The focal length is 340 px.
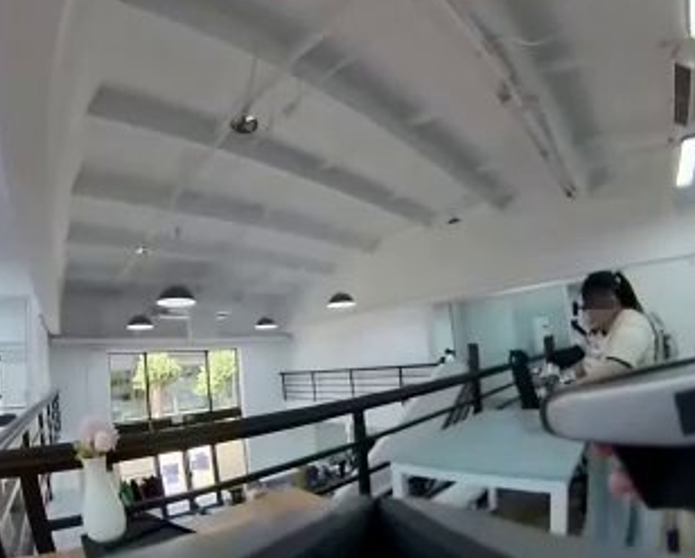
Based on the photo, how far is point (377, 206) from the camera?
5.544 meters

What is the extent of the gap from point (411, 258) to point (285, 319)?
3.443m

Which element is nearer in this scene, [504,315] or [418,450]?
[418,450]

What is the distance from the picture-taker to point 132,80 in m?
2.772

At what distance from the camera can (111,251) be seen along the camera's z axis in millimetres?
5682

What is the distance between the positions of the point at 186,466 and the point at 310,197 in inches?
276.39

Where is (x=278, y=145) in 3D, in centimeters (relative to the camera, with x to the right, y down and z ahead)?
(-86.3, -168.3, 419.8)

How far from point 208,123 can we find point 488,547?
429.2 cm

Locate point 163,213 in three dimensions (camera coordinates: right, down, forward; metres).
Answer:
(-2.777, -1.043, 4.884)

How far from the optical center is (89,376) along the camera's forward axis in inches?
249.03

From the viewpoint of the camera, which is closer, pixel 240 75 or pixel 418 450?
pixel 418 450

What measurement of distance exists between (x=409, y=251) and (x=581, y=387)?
6874mm

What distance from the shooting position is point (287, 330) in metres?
8.112

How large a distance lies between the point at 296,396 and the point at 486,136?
659.5 centimetres

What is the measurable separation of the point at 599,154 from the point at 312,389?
23.237 ft

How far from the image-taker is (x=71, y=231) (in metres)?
4.835

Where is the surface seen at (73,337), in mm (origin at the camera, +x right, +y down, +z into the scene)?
(-5853, 1066, 6122)

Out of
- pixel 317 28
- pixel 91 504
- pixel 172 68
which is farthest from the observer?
pixel 172 68

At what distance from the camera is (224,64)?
110.33 inches

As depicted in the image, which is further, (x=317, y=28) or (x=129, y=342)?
(x=129, y=342)

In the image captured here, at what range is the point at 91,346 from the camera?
21.354 ft

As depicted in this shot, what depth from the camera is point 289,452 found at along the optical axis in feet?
24.726

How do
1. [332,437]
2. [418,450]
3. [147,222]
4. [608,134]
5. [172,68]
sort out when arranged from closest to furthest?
[418,450], [172,68], [608,134], [147,222], [332,437]
